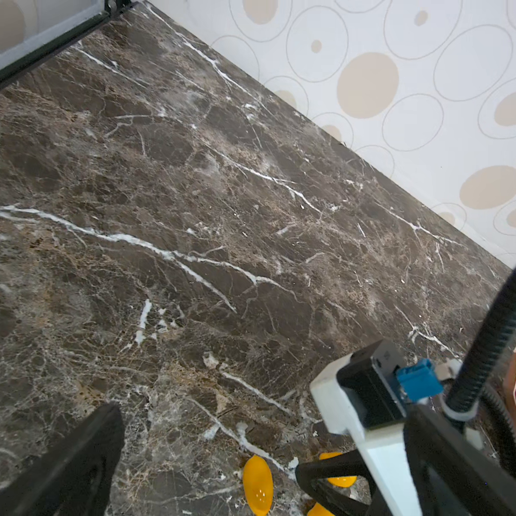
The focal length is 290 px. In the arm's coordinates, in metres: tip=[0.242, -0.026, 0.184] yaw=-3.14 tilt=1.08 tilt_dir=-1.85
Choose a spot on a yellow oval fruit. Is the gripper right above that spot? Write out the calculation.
Yellow oval fruit: pixel (258, 484)
Spot straight below the gripper: (155, 437)
Offset right in the image ≈ 0.083 m
Offset up in the image ≈ -0.031 m
Image right, in the arm's axes = (cos(yaw), sin(yaw)) = (cos(-3.14), sin(-3.14)) = (-1.000, -0.002)
Image up, in the arm's axes = (-sin(yaw), cos(yaw)) = (0.002, -1.000)
Move = offset right * image right + offset up * image up = 0.083 * (-1.000, -0.002) + (-0.031) * (0.002, -1.000) = (-0.083, 0.031) m
Target = tip + move = (0.242, -0.026) + (-0.083, 0.031) = (0.159, 0.005) m
Length of the move = sqrt((-0.083)^2 + 0.031^2) = 0.089 m
Lined up (within 0.02 m)? 0.089 >= 0.02, so no
